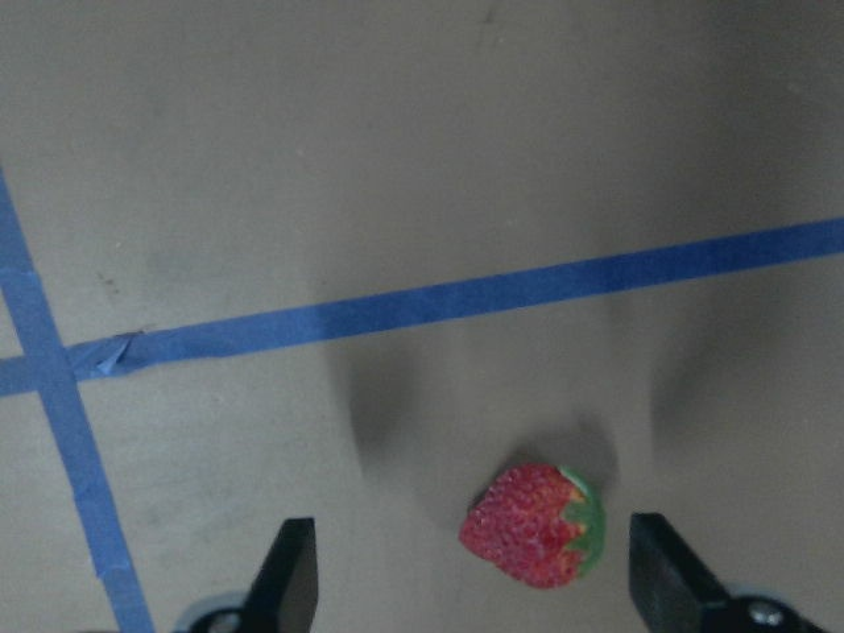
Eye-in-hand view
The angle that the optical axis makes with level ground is 73°.
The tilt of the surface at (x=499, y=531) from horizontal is 58°.
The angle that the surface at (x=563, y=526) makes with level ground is 31°.
